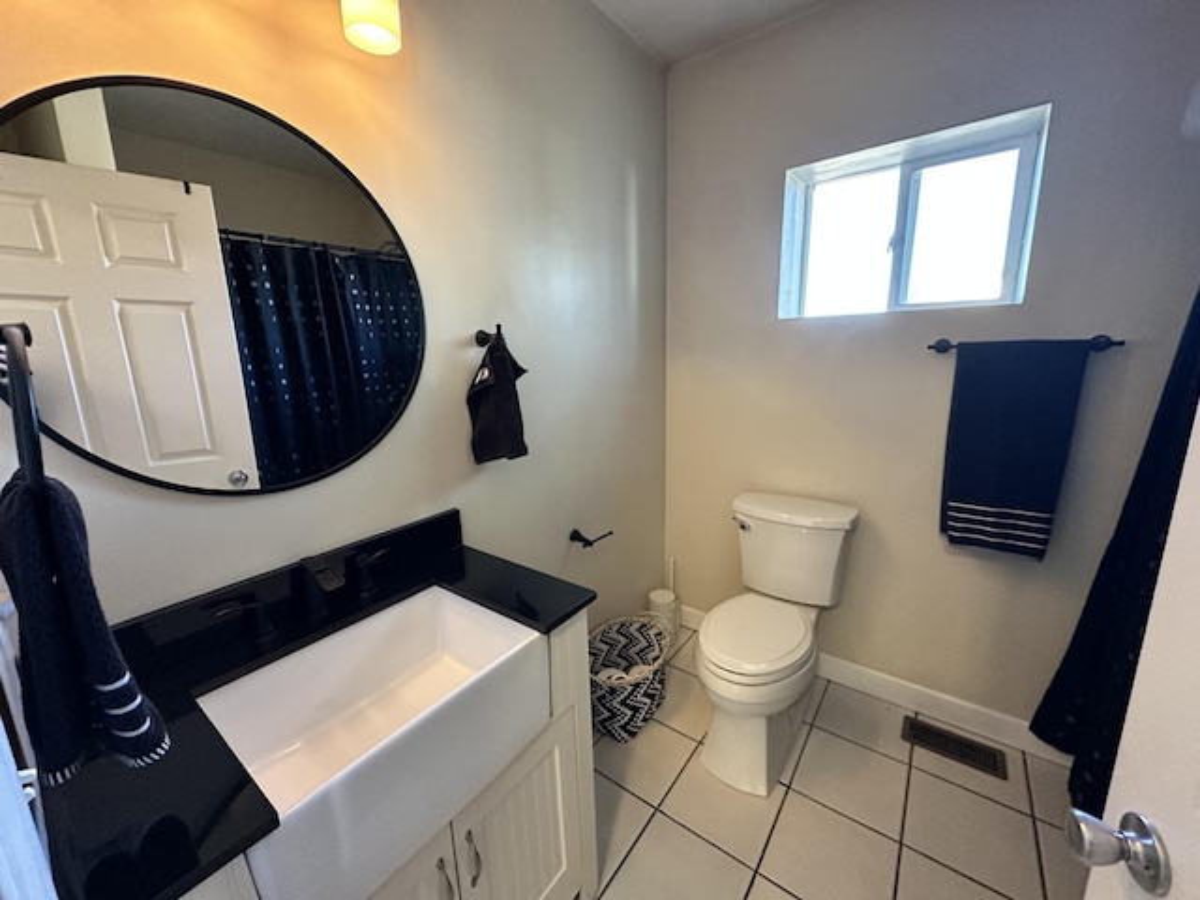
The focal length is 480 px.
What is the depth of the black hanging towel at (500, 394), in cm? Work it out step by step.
Opposite edges: (498, 325), (500, 460)
True size ≈ 38.1 cm
Apparent size = √((500 - 498)² + (460 - 325)²) = 135 px
Depth = focal length × true size / apparent size = 480 × 38.1 / 135 = 135.5 cm
